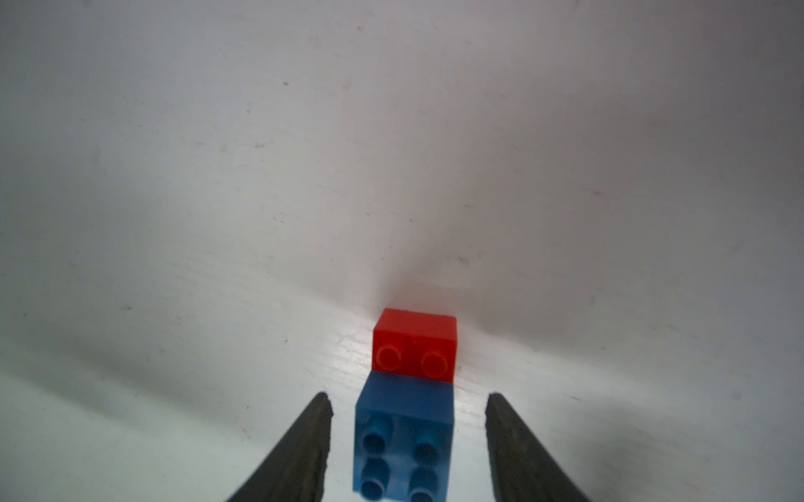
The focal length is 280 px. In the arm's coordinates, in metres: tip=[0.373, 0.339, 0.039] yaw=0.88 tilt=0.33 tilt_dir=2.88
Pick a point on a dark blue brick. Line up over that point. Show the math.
Dark blue brick: pixel (404, 435)
Going straight down, the gripper lands at: (402, 410)
Error right in the image ≈ 0.001 m
Error up in the image ≈ -0.003 m
Image right, in the arm's axes = (cos(yaw), sin(yaw)) = (cos(0.88), sin(0.88)) = (0.637, 0.771)
Image up, in the arm's axes = (-sin(yaw), cos(yaw)) = (-0.771, 0.637)
Move = error right · image right + error up · image up = 0.001 · (0.637, 0.771) + (-0.003) · (-0.771, 0.637) = (0.003, -0.001) m
New position = tip + move = (0.373, 0.339) + (0.003, -0.001) = (0.376, 0.338) m
Distance to move = √(0.003² + (-0.001)²) = 0.003 m
Lined up before the move (within 0.02 m)? 0.003 < 0.02, so yes
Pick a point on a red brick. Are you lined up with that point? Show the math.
Red brick: pixel (412, 342)
Going straight down, the gripper lands at: (402, 410)
Error right in the image ≈ 0.002 m
Error up in the image ≈ 0.018 m
Image right, in the arm's axes = (cos(yaw), sin(yaw)) = (cos(0.88), sin(0.88)) = (0.637, 0.771)
Image up, in the arm's axes = (-sin(yaw), cos(yaw)) = (-0.771, 0.637)
Move = error right · image right + error up · image up = 0.002 · (0.637, 0.771) + 0.018 · (-0.771, 0.637) = (-0.013, 0.013) m
New position = tip + move = (0.373, 0.339) + (-0.013, 0.013) = (0.360, 0.352) m
Distance to move = √((-0.013)² + 0.013²) = 0.018 m
Lined up (within 0.02 m)? 0.018 < 0.02, so yes
